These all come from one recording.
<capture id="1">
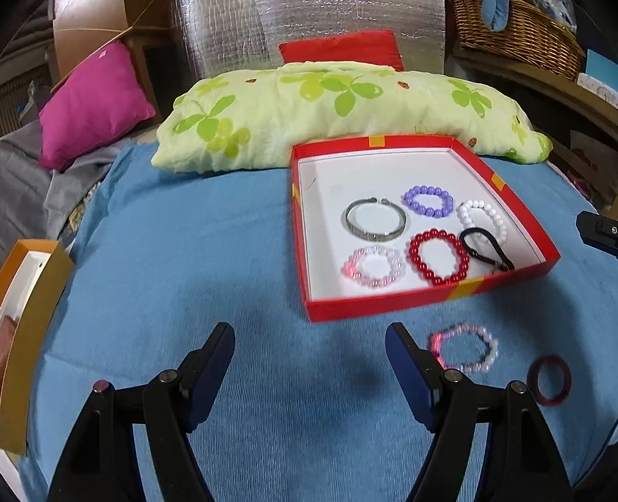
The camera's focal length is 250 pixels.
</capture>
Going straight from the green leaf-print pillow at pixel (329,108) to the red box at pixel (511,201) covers 28 cm.
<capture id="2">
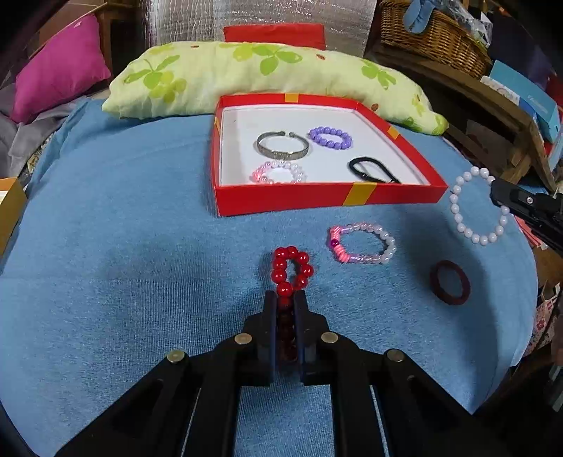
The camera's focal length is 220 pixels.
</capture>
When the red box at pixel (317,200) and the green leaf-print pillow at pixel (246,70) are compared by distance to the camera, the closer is the red box.
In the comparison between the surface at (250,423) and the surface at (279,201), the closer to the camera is the surface at (250,423).
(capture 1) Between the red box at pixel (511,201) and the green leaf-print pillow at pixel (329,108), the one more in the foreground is the red box.
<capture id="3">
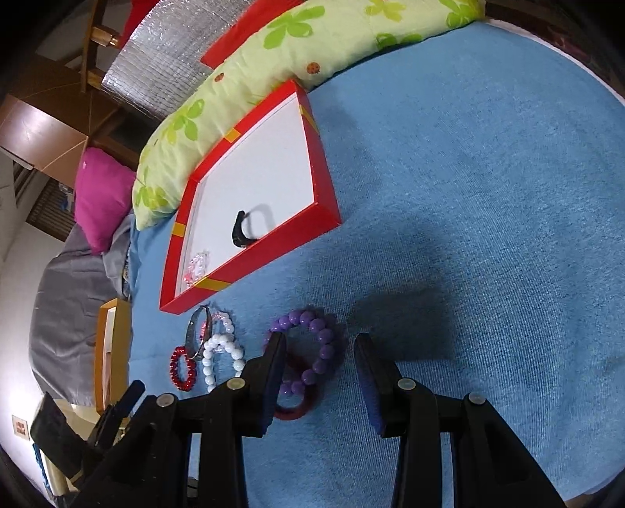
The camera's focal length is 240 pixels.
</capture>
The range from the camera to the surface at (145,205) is 41 cm.
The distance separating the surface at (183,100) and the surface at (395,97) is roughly 100 cm.
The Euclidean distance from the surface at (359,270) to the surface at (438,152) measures 10 cm.
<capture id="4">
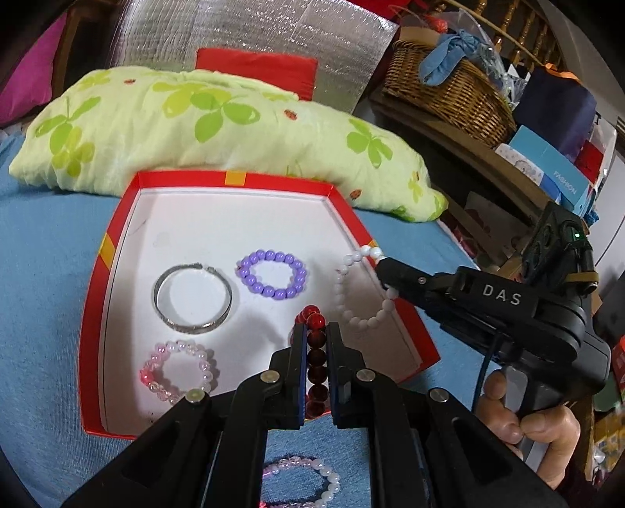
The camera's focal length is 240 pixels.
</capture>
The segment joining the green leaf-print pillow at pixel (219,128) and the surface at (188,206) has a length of 10 cm.
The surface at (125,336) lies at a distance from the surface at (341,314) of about 18 cm.
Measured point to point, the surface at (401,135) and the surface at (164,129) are 100 cm apart.
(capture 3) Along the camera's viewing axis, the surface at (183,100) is 70 cm out.
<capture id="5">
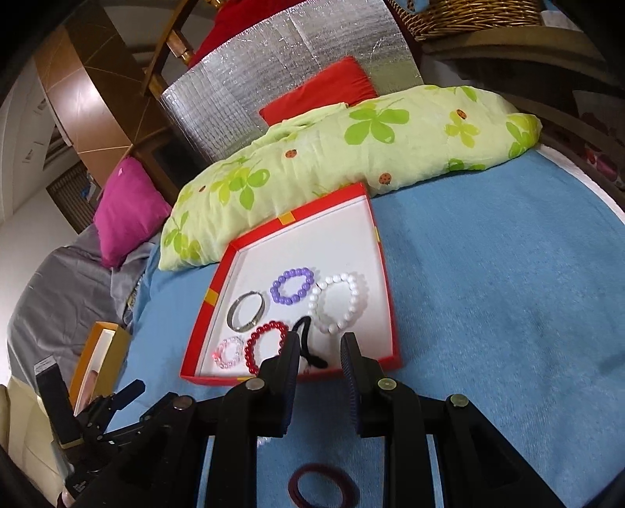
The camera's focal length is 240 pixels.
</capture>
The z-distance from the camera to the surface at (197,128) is 81 cm.
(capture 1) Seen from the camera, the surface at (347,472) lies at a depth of 11 cm.
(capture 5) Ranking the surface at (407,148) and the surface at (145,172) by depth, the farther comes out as the surface at (145,172).
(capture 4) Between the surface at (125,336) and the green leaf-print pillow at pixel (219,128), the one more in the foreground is the surface at (125,336).
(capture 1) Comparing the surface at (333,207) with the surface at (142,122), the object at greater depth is the surface at (142,122).
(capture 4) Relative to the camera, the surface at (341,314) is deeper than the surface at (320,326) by 9 cm.
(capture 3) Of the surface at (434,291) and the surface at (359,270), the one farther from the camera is the surface at (359,270).
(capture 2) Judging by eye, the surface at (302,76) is 30 cm from the camera.
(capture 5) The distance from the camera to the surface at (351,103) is 64 cm.
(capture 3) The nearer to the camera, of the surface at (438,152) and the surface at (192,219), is the surface at (438,152).
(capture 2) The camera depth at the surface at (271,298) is 11 cm.
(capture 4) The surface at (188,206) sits 24 cm from the camera.
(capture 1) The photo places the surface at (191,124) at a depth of 32 cm.
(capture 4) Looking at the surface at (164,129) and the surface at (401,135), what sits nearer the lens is the surface at (164,129).
